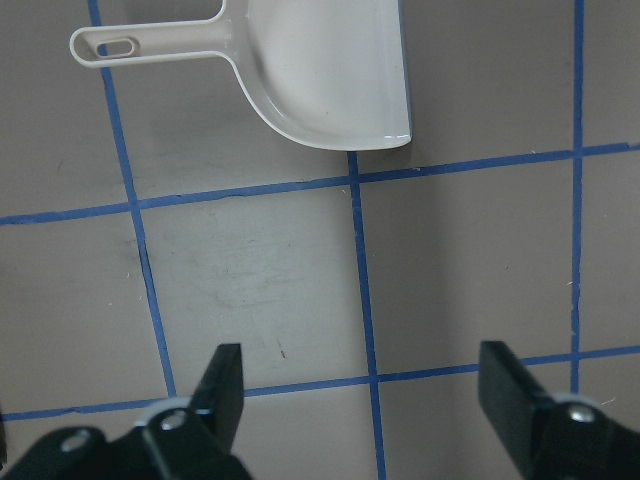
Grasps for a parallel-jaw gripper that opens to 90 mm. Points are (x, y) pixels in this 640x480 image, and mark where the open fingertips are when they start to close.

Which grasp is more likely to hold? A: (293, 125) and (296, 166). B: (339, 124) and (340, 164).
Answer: B

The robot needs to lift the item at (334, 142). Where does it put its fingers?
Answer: [[351, 117], [354, 169]]

